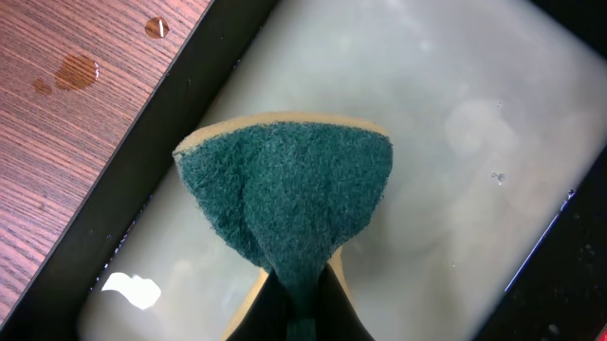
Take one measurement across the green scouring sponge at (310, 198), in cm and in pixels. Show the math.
Real size ≈ 4.9 cm
Edge pixels: (234, 249), (392, 145)
Size in the image = sqrt((392 - 234)^2 + (249 - 145)^2) = 189 px
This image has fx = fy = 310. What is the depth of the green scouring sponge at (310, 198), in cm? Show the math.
Distance from the camera = focal length * real size / size in the image = 310 * 4.9 / 189 = 8.0 cm
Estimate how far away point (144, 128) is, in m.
0.107
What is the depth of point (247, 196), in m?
0.077
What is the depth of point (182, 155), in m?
0.075
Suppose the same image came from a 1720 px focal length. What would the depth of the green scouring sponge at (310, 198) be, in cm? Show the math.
Distance from the camera = focal length * real size / size in the image = 1720 * 4.9 / 189 = 44.6 cm
